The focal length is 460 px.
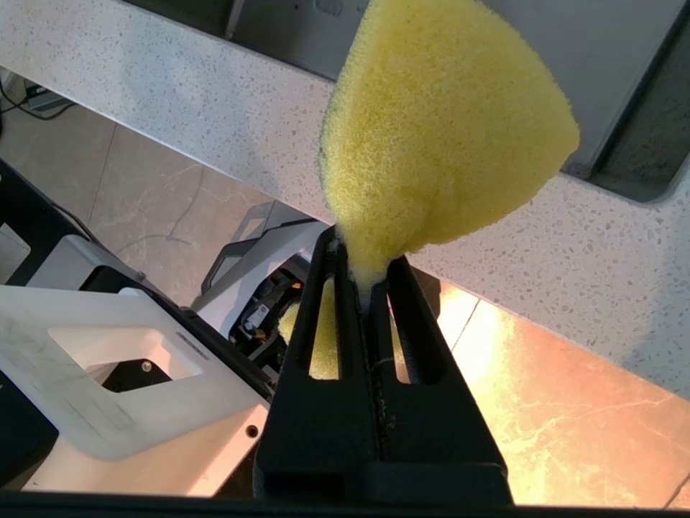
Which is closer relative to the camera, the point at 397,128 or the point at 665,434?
the point at 397,128

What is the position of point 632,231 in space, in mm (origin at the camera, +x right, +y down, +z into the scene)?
(183, -18, 308)

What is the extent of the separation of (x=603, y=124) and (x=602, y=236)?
23.1 cm

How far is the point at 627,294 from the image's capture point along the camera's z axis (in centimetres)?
31.4

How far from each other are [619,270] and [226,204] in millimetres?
1202

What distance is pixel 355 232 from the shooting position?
0.119 metres

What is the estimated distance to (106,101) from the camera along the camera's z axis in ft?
1.363

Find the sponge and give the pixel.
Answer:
[440,129]

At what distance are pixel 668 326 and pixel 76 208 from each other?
1697 mm

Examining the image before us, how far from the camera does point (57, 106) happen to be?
151.2 cm

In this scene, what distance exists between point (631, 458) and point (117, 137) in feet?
5.546

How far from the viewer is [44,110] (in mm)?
1531

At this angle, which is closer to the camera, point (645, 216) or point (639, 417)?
point (645, 216)

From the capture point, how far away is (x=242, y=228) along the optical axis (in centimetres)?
136.3

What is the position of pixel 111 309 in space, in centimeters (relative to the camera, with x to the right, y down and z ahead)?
(-18.9, 4.0, 36.1)

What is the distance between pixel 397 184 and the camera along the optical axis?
4.47 inches

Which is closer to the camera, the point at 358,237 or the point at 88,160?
the point at 358,237

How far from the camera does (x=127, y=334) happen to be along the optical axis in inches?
14.29
